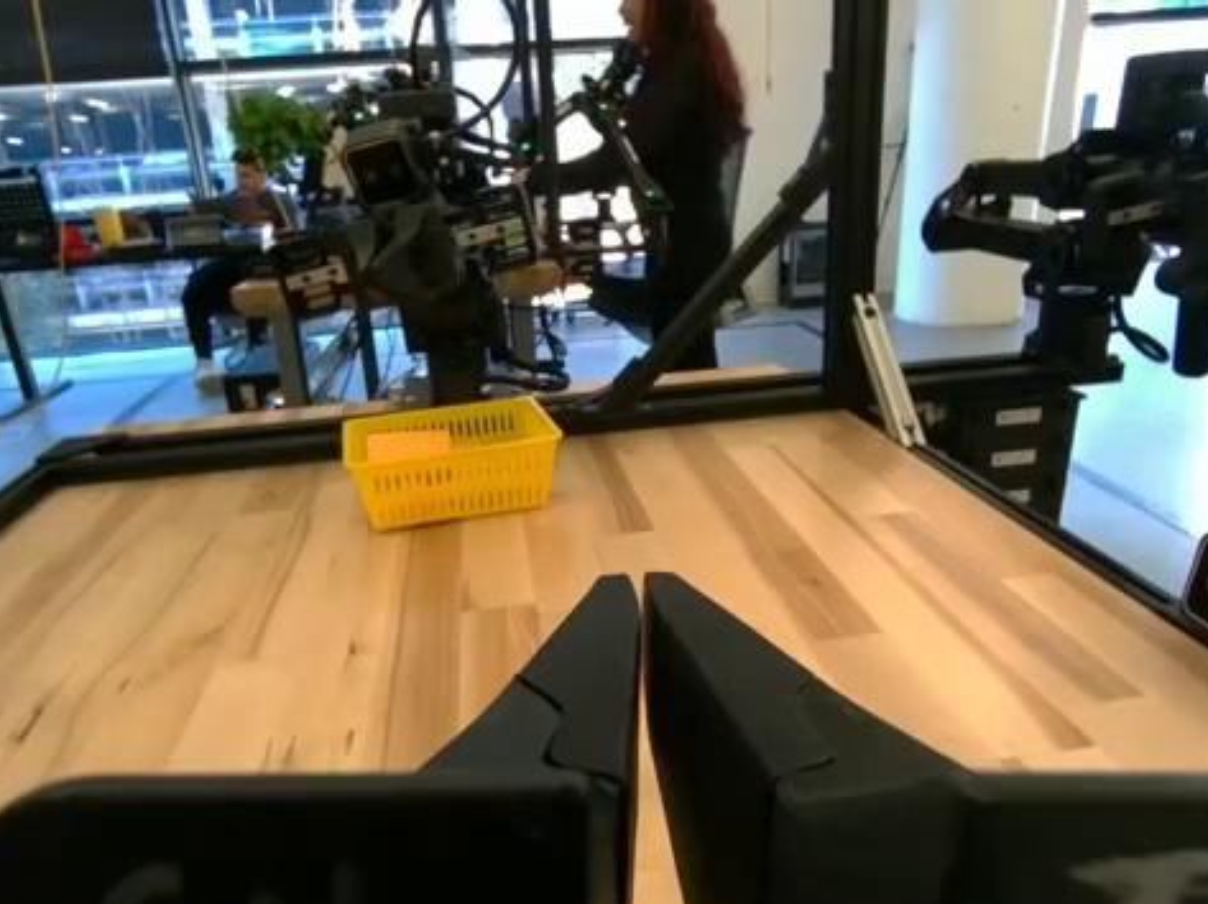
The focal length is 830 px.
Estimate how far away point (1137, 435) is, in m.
2.722
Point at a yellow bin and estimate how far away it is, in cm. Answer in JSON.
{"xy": [491, 476], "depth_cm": 58.8}
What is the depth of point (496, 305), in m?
0.708
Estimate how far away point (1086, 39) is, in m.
3.712
